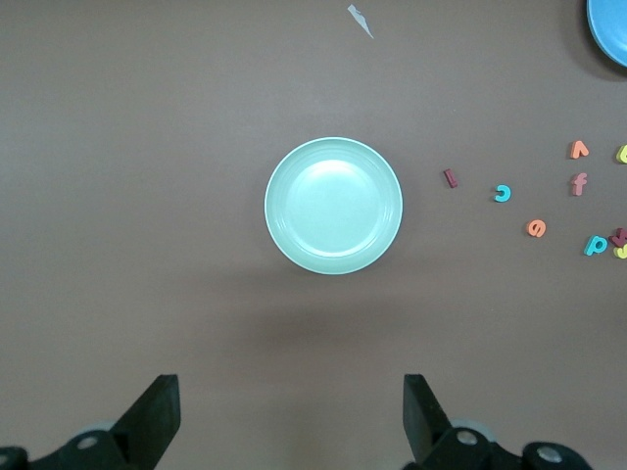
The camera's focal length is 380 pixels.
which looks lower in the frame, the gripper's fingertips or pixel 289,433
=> pixel 289,433
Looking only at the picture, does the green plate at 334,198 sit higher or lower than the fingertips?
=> higher
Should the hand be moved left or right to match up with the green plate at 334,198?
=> right
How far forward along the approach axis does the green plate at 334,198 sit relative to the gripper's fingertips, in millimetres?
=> around 404 millimetres
